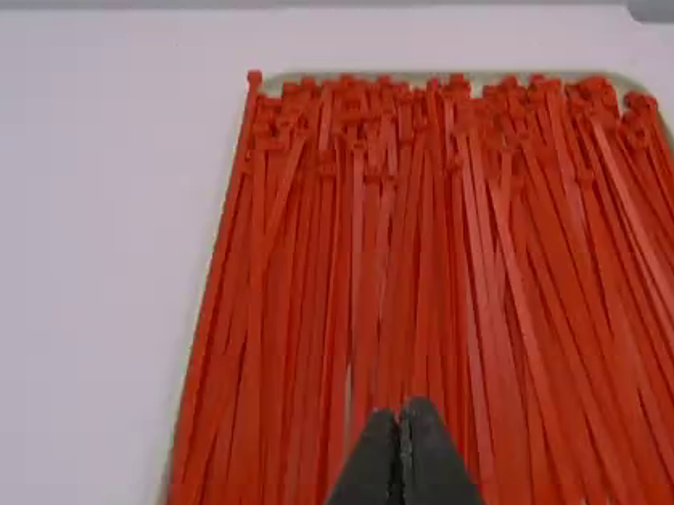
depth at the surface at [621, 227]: 31.7 cm
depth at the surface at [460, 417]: 25.7 cm
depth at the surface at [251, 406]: 26.6 cm
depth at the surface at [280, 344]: 28.3 cm
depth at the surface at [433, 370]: 27.1 cm
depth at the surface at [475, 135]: 36.8 cm
